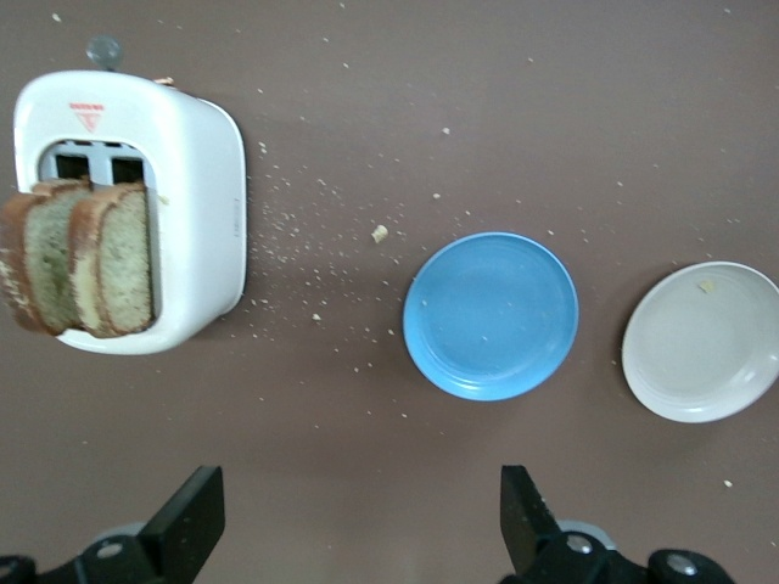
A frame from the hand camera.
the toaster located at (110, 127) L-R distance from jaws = 0.200m to the left
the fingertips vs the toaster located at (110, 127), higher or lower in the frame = lower
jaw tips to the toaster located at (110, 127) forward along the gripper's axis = 0.197m
